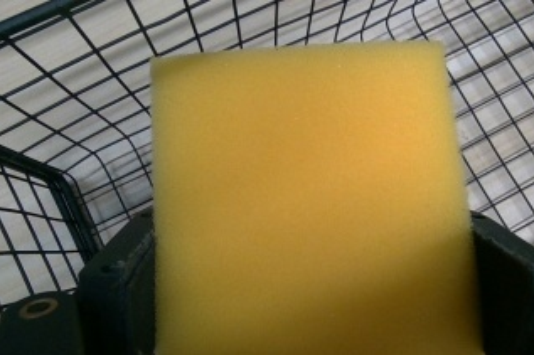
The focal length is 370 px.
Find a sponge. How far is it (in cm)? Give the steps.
Position in the image: (317, 312)
Edge pixels: (156, 226), (469, 222)
Size in pixels = sqrt((469 - 156)^2 + (226 - 222)^2) = 313 px
True size ≈ 6.3 cm
Depth = focal length * true size / size in pixels = 370 * 6.3 / 313 = 7.4 cm
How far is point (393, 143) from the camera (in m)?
0.073
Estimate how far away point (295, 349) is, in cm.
6.9
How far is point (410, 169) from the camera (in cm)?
7.2
